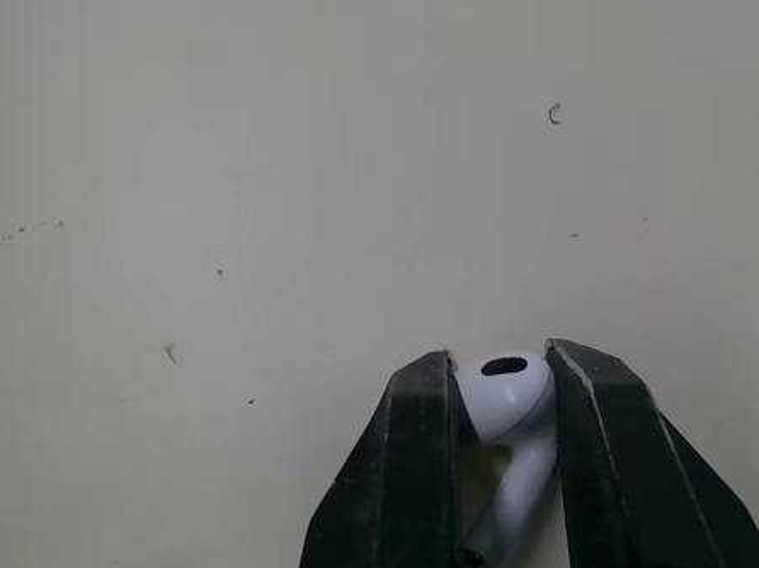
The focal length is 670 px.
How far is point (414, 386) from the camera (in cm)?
8.1
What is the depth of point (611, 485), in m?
0.07
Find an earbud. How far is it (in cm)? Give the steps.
Location: (507, 391)
Edge pixels: (504, 354), (512, 551)
Apparent size = sqrt((512 - 504)**2 + (551 - 354)**2) = 197 px
Real size ~ 2.7 cm
Depth = focal length * real size / apparent size = 670 * 2.7 / 197 = 9.2 cm
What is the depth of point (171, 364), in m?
0.10
